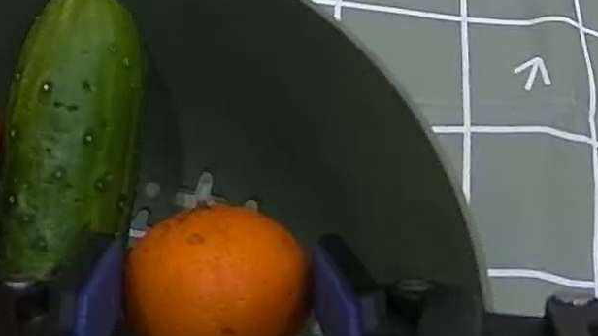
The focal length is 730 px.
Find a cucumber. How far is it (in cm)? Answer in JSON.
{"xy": [76, 95], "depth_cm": 17.1}
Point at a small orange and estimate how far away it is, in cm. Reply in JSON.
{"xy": [216, 284], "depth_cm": 13.1}
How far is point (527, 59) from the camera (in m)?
0.24
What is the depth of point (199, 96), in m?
0.19
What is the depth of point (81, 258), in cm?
11.6
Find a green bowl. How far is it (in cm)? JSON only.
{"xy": [265, 104], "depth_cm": 18.3}
